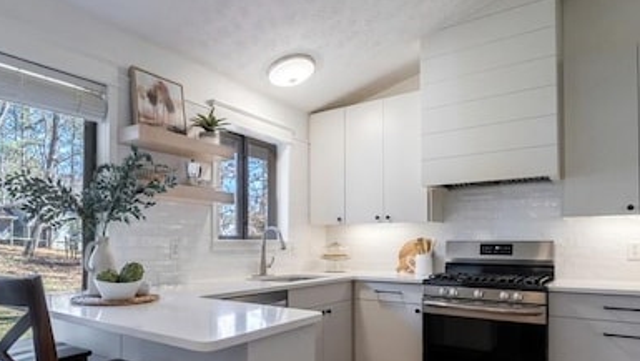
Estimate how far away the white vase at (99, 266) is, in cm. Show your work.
Edge pixels: (95, 239), (98, 295)
True size ≈ 25.7 cm
Apparent size = √((98 - 95)² + (295 - 239)²) = 56 px
Focal length ≈ 450 px
Depth = focal length × true size / apparent size = 450 × 25.7 / 56 = 206.5 cm
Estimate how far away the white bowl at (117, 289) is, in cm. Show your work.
Edge pixels: (93, 282), (142, 282)
True size ≈ 20.8 cm
Apparent size = 142 - 93 = 49 px
Depth = focal length × true size / apparent size = 450 × 20.8 / 49 = 191.0 cm
